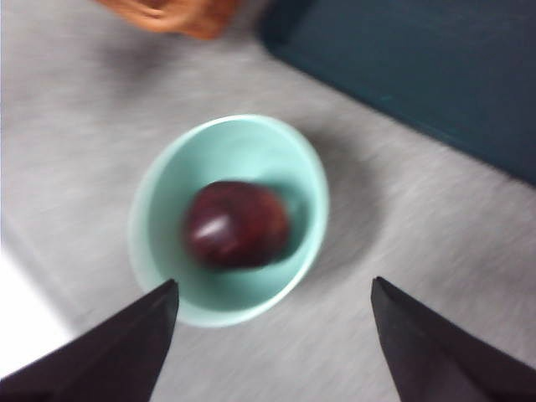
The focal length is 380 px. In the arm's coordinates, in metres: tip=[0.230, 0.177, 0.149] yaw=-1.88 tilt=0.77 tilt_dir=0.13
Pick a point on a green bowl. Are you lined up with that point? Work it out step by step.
Green bowl: pixel (254, 148)
Spot straight below the gripper: (350, 307)
Gap right in the picture ≈ -0.053 m
Gap up in the picture ≈ 0.100 m
Picture right, in the arm's axes = (cos(yaw), sin(yaw)) = (cos(-1.88), sin(-1.88)) = (-0.304, -0.953)
Picture up, in the arm's axes = (-sin(yaw), cos(yaw)) = (0.953, -0.304)
Move = gap right × picture right + gap up × picture up = -0.053 × (-0.304, -0.953) + 0.100 × (0.953, -0.304) = (0.111, 0.020) m
Target = tip + move = (0.230, 0.177) + (0.111, 0.020) = (0.341, 0.197) m
Distance to move = √(0.111² + 0.020²) = 0.113 m
Lined up (within 0.02 m)? 0.113 ≥ 0.02, so no
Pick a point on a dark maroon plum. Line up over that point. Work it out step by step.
Dark maroon plum: pixel (235, 228)
Spot straight below the gripper: (350, 307)
Gap right in the picture ≈ -0.051 m
Gap up in the picture ≈ 0.039 m
Picture right, in the arm's axes = (cos(yaw), sin(yaw)) = (cos(-1.88), sin(-1.88)) = (-0.304, -0.953)
Picture up, in the arm's axes = (-sin(yaw), cos(yaw)) = (0.953, -0.304)
Move = gap right × picture right + gap up × picture up = -0.051 × (-0.304, -0.953) + 0.039 × (0.953, -0.304) = (0.053, 0.037) m
Target = tip + move = (0.230, 0.177) + (0.053, 0.037) = (0.283, 0.214) m
Distance to move = √(0.053² + 0.037²) = 0.065 m
Lined up already (within 0.02 m)? 0.065 ≥ 0.02, so no
